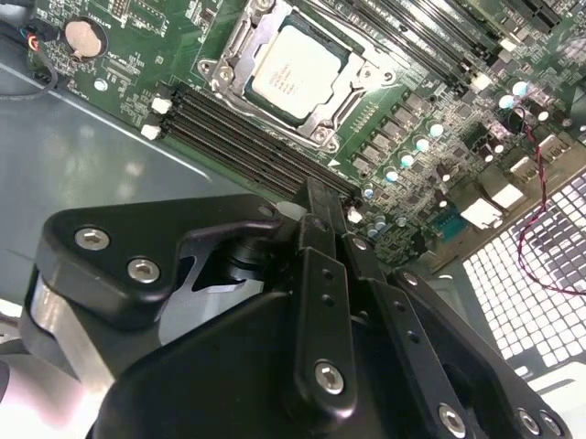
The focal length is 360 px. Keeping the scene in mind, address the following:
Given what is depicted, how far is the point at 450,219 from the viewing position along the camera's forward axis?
27.3 centimetres

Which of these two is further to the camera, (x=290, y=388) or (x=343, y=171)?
(x=343, y=171)

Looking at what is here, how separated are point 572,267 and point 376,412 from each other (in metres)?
0.180

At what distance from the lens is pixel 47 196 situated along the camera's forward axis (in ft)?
0.583

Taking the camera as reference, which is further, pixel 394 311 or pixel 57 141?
pixel 57 141

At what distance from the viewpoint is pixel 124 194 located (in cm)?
20.8

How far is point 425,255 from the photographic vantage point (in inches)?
10.70

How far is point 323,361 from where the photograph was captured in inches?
2.58

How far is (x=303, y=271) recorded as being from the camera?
0.292 feet

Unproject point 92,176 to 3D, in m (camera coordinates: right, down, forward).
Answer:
(-0.112, -0.023, 0.203)

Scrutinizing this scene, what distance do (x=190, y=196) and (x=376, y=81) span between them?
138mm

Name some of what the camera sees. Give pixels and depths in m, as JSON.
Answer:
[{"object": "cpu", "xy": [293, 73], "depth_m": 0.212}]

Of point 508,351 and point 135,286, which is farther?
point 508,351

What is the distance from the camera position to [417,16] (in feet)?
0.642

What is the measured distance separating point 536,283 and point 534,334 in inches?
1.13

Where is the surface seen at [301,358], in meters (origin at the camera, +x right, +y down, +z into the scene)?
(0.002, 0.025, 0.064)

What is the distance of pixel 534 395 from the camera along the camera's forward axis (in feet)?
0.277

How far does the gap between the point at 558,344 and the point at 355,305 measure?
0.144 meters
